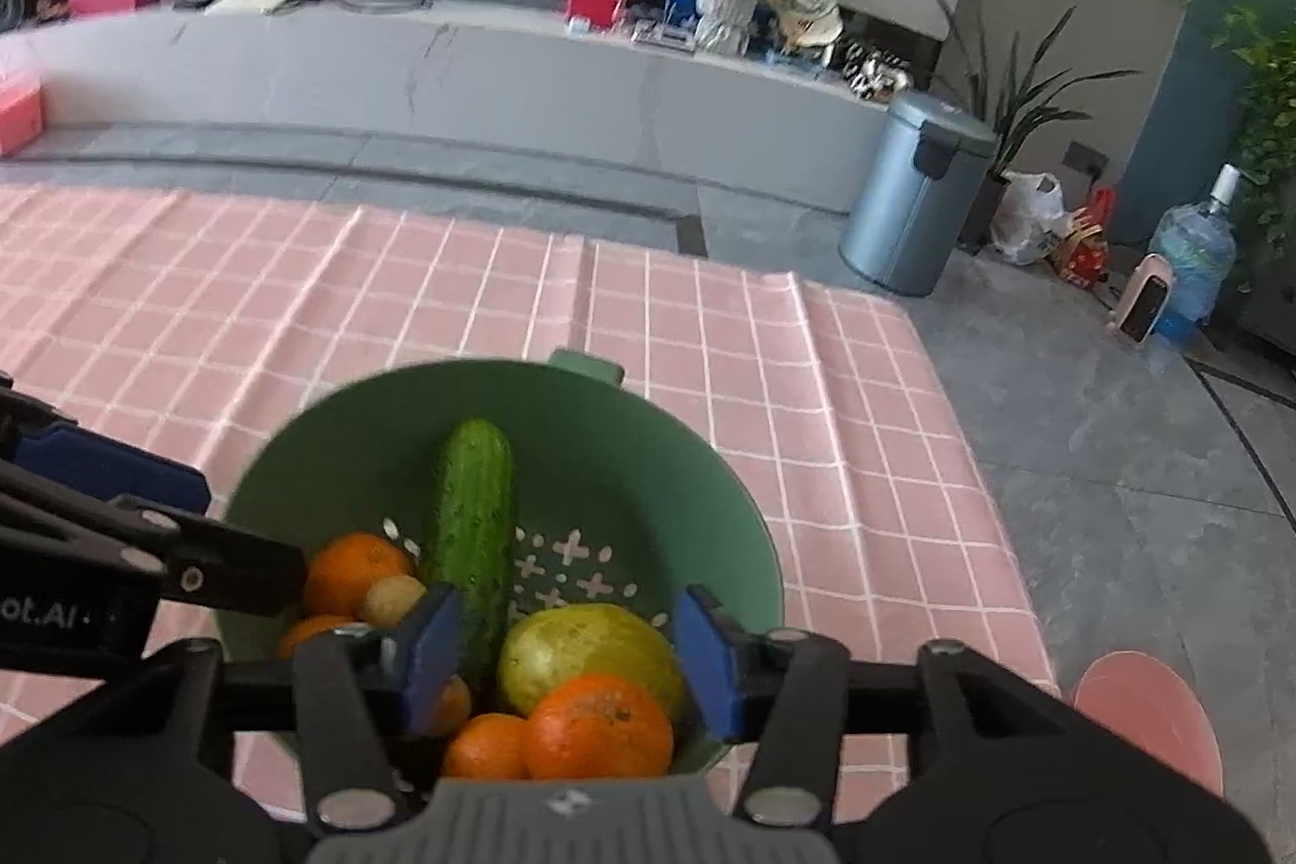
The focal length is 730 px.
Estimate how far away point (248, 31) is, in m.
1.39
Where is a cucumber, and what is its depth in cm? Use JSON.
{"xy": [473, 528], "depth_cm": 26.5}
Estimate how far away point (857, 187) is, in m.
1.57
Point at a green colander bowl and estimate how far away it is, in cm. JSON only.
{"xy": [634, 510], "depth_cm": 30.6}
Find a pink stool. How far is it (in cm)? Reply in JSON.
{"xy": [1129, 694], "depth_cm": 48.7}
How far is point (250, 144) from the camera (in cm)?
149.4
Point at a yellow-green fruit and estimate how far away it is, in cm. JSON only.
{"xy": [570, 642], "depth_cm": 22.7}
